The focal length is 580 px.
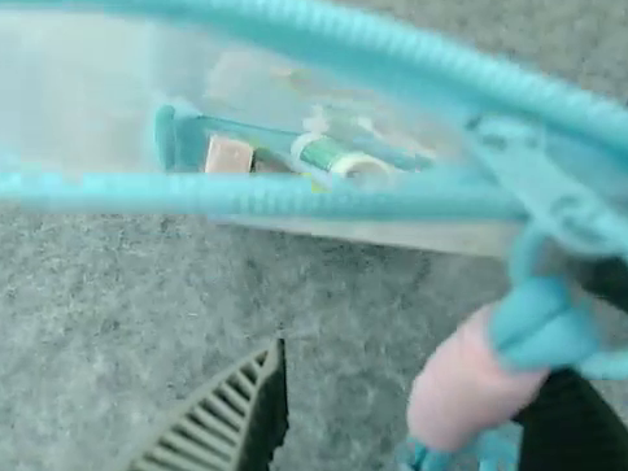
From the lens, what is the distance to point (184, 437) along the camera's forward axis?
0.095 metres

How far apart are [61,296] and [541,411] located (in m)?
0.213

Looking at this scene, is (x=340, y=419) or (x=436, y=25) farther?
(x=436, y=25)

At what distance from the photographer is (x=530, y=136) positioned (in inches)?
3.01

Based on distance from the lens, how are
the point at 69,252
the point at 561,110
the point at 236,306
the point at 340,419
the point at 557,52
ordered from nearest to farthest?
the point at 561,110 → the point at 340,419 → the point at 236,306 → the point at 69,252 → the point at 557,52

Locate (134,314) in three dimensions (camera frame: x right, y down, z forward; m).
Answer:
(-0.072, 0.032, 0.241)

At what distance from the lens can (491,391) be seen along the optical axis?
0.261ft

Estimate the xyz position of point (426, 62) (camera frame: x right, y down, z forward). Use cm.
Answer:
(1.5, -2.2, 7.6)

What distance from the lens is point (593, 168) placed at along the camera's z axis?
77 millimetres

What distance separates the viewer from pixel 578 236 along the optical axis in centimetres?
7.1

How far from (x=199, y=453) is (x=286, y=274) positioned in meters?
0.151

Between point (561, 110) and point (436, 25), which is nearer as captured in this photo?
point (561, 110)

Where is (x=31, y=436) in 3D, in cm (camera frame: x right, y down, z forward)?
(-10.0, 7.2, 21.4)

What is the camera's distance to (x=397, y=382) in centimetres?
20.6

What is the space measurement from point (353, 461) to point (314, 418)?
0.066 ft

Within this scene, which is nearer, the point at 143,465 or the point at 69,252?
the point at 143,465

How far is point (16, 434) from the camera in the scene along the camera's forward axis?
0.216m

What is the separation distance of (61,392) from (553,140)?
0.676 feet

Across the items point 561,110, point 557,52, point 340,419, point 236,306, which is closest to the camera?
point 561,110

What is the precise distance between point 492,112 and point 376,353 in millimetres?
149

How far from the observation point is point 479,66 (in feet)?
0.247

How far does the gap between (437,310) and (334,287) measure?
0.042m

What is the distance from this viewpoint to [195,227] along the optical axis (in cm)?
26.6
